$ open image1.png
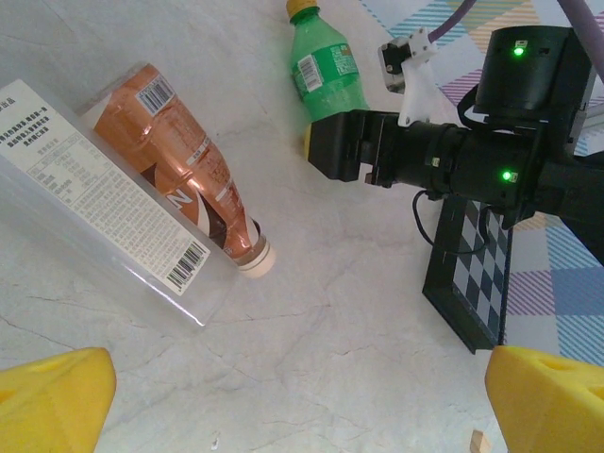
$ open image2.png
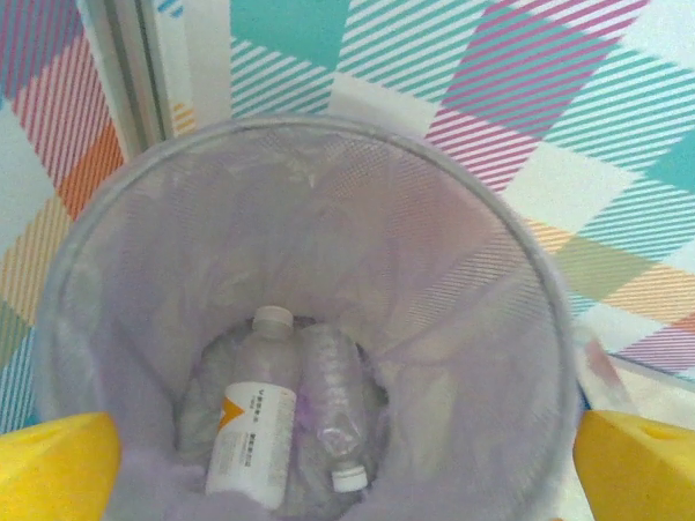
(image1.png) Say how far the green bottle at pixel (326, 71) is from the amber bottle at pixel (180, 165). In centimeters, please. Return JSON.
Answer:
{"estimate_cm": 20}
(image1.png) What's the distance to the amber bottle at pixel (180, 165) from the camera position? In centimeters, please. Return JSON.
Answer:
{"estimate_cm": 22}
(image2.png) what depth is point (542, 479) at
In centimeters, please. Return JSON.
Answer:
{"estimate_cm": 21}
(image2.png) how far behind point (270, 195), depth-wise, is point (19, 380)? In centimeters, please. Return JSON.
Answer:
{"estimate_cm": 8}
